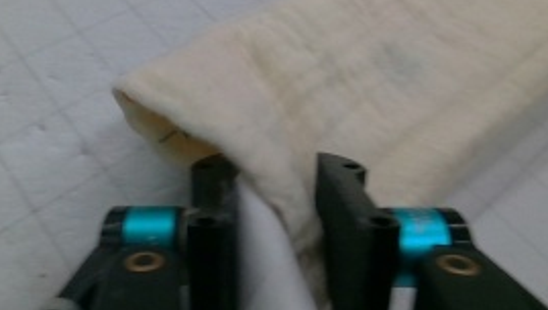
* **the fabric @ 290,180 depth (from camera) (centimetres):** 9.5
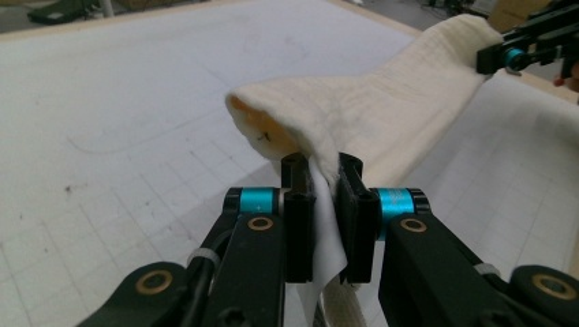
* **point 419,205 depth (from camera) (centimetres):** 7.9
